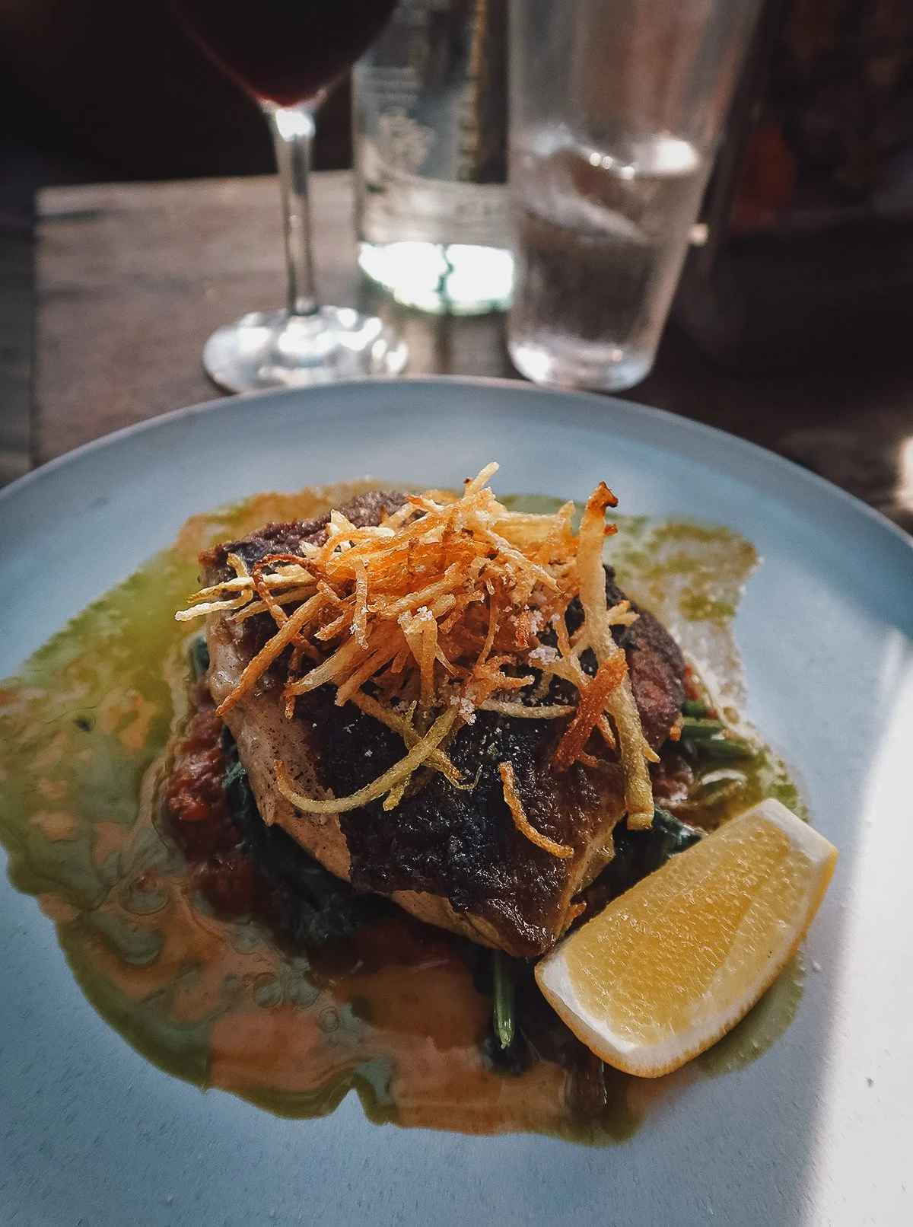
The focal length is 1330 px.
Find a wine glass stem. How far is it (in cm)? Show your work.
Location: (296, 199)
Opposite edges: (291, 108), (303, 314)
Size in pixels = √((303 − 291)² + (314 − 108)²) = 206 px
Physical size ≈ 6.9 cm
Distance from the camera = focal length × physical size / size in pixels = 1330 × 6.9 / 206 = 44.5 cm
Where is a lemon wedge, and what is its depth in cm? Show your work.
Location: (691, 942)
Opposite edges: (580, 1038), (819, 834)
Size in pixels = √((819 − 580)² + (1038 − 834)²) = 314 px
Physical size ≈ 6.6 cm
Distance from the camera = focal length × physical size / size in pixels = 1330 × 6.6 / 314 = 28.0 cm
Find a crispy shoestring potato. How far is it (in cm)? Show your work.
Location: (450, 637)
Opposite edges: (195, 593), (626, 670)
Size in pixels = √((626 − 195)² + (670 − 593)²) = 438 px
Physical size ≈ 9.9 cm
Distance from the camera = focal length × physical size / size in pixels = 1330 × 9.9 / 438 = 30.1 cm
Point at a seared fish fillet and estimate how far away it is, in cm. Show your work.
Location: (437, 817)
Opposite edges: (212, 667), (606, 858)
Size in pixels = √((606 − 212)² + (858 − 667)²) = 438 px
Physical size ≈ 9.8 cm
Distance from the camera = focal length × physical size / size in pixels = 1330 × 9.8 / 438 = 29.8 cm
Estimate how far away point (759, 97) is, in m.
0.428
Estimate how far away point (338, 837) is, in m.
0.299
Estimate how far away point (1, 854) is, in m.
0.295
